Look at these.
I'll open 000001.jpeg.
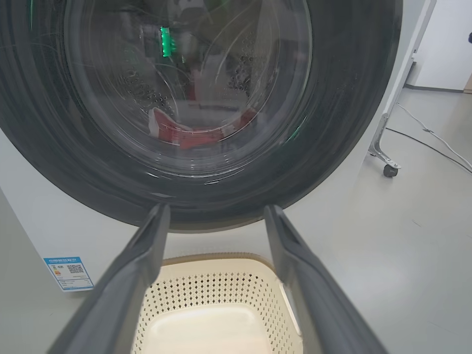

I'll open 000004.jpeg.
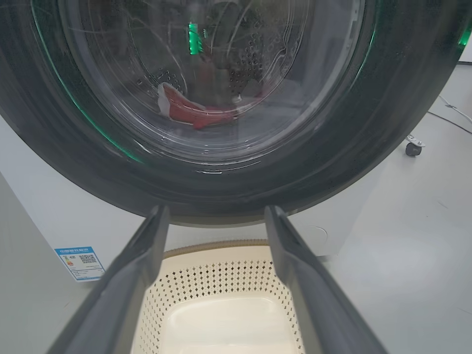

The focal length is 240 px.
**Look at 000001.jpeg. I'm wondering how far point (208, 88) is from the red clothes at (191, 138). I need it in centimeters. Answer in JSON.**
{"result_cm": 8.3}

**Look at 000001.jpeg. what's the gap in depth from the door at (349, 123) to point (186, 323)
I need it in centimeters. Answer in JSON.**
{"result_cm": 13.3}

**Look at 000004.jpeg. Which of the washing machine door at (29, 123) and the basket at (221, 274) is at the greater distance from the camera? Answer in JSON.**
{"result": "basket"}

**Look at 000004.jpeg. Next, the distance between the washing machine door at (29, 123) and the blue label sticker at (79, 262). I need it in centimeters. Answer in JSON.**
{"result_cm": 28.6}

